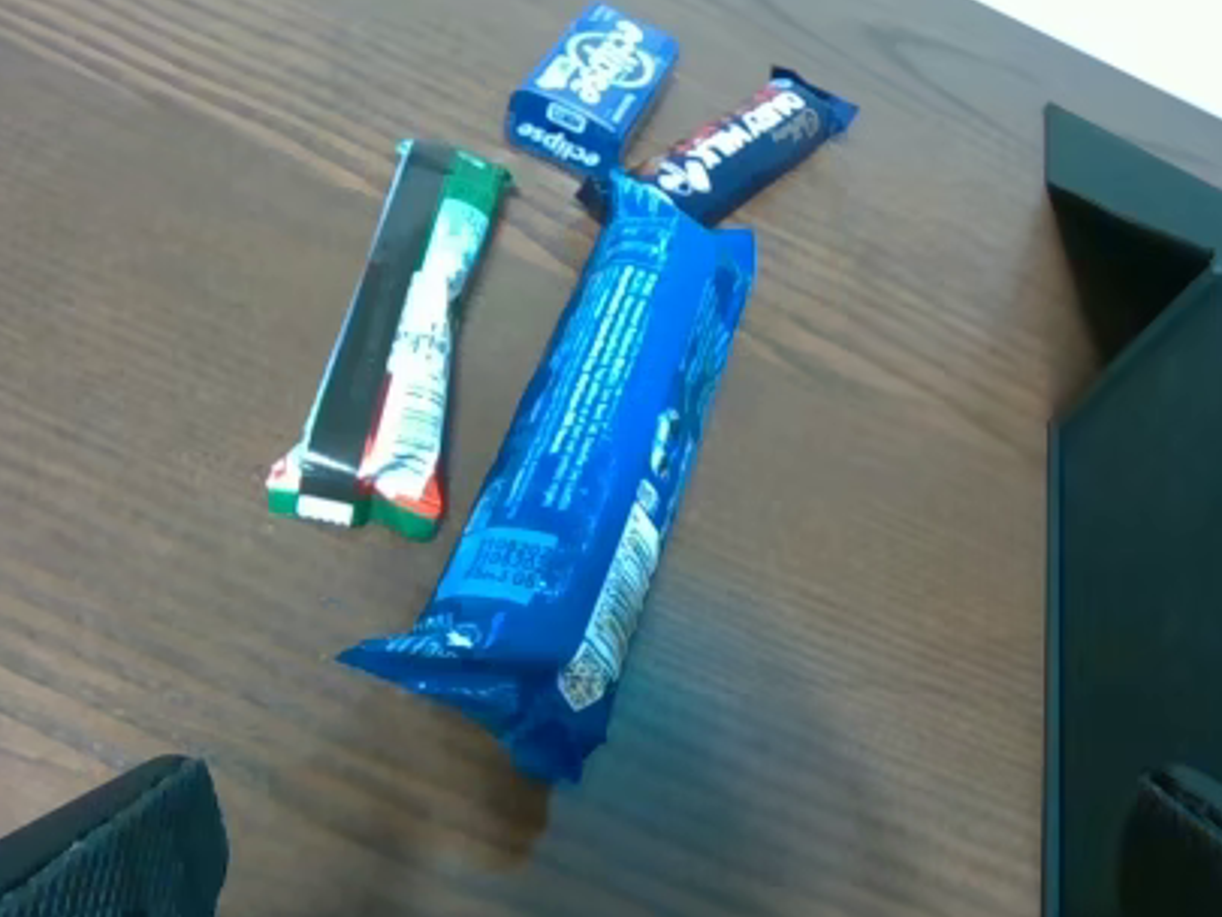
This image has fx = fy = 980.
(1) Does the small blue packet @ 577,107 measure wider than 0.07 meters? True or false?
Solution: false
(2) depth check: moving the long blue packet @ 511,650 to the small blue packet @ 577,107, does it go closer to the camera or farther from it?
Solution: farther
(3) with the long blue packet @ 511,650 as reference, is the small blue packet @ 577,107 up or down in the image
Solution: up
